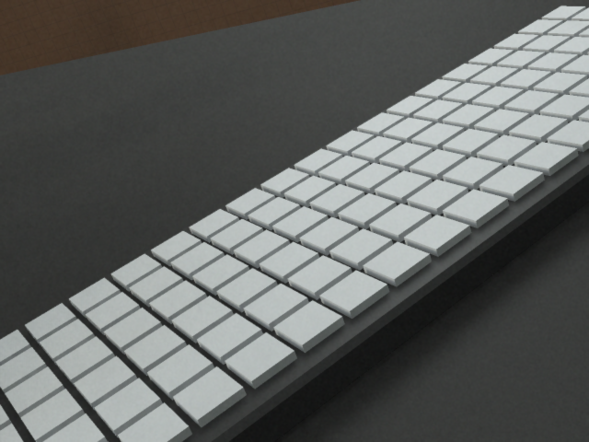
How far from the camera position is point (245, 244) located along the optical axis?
304 mm

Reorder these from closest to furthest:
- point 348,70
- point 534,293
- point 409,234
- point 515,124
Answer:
point 534,293, point 409,234, point 515,124, point 348,70

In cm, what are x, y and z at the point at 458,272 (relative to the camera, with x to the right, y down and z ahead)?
(5.3, 1.6, 25.4)

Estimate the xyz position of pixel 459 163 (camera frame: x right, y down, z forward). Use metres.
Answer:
(0.065, -0.023, 0.311)

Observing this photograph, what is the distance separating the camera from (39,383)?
264 mm

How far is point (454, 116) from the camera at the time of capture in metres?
0.348

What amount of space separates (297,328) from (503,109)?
158 millimetres

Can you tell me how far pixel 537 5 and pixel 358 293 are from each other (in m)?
0.323

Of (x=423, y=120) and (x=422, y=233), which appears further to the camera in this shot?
(x=423, y=120)

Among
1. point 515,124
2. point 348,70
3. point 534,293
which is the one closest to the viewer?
point 534,293

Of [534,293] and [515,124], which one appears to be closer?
[534,293]

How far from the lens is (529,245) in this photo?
27.1 cm

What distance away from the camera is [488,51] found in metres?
0.405

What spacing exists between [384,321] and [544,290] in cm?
5.4

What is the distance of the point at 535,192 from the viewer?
0.909ft

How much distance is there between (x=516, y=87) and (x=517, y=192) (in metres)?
0.098

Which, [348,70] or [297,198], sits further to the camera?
[348,70]

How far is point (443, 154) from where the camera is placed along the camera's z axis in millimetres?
319

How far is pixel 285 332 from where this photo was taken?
9.66 inches

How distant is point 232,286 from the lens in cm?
28.0

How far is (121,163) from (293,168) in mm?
163

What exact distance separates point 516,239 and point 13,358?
0.596 ft

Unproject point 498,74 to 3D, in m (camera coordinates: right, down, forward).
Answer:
(0.096, -0.069, 0.374)
